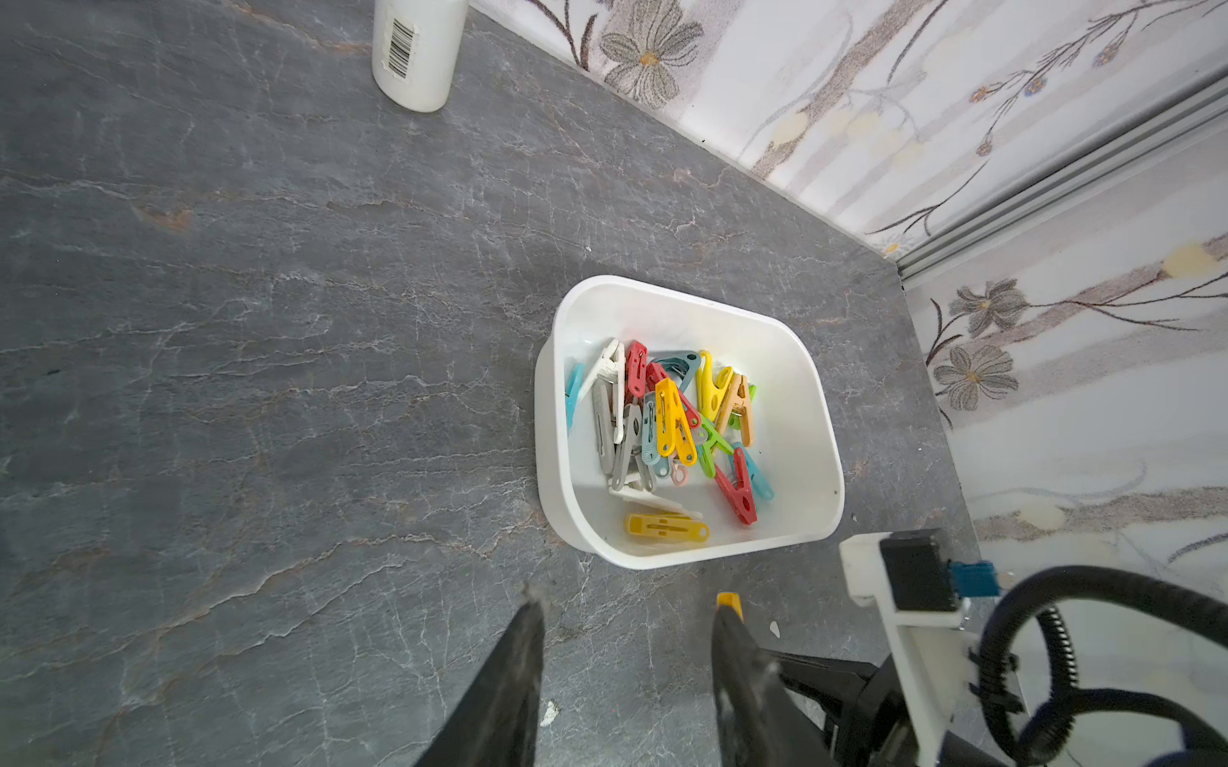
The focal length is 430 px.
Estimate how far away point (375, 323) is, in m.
0.248
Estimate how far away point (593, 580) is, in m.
0.271
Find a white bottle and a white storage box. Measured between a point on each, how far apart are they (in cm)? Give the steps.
White bottle: pixel (416, 52), depth ≈ 27.0 cm
White storage box: pixel (667, 299), depth ≈ 29.7 cm
Offset across the image ≈ 21.4 cm
Depth offset = 29.7 − 27.0 = 2.7 cm
Total distance = √(offset across the image² + depth offset²) = √(21.4² + 2.7²) = 21.6 cm
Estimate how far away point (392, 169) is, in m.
0.284
